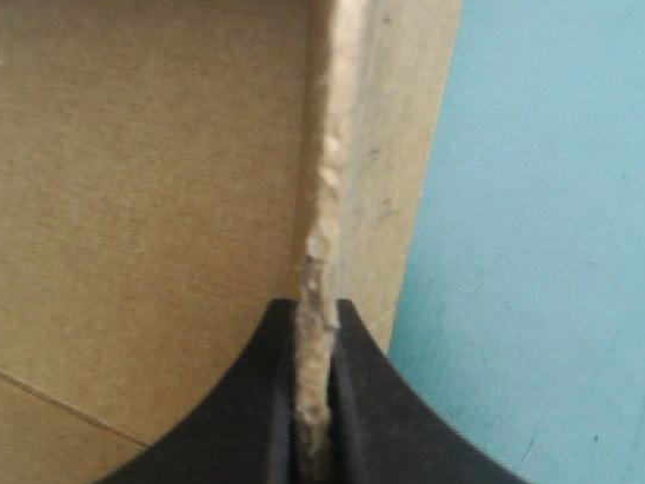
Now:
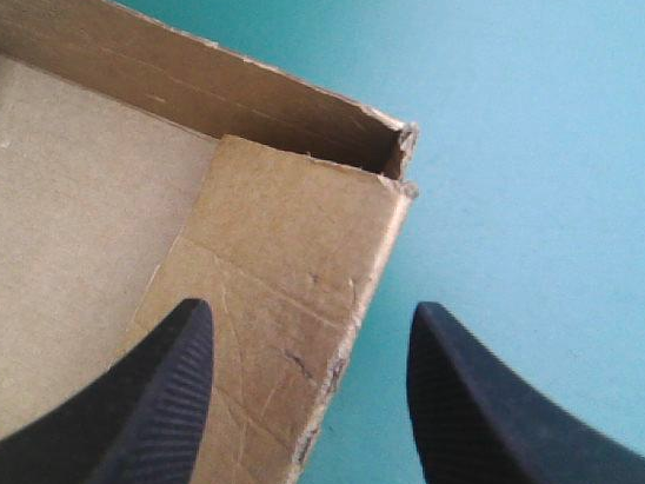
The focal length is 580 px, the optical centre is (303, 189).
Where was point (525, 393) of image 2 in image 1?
on the gripper
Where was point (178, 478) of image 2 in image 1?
on the gripper
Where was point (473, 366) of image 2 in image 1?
on the gripper
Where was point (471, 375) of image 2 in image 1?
on the gripper
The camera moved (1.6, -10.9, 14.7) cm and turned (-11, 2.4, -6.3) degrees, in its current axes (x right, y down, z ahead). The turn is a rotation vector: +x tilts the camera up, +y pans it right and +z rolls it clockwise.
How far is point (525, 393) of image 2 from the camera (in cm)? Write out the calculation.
In image 1: it moves with the camera, so can't triangulate
Estimated depth: about 8.5 cm
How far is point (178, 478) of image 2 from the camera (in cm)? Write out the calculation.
In image 1: it moves with the camera, so can't triangulate
Estimated depth: about 9.8 cm
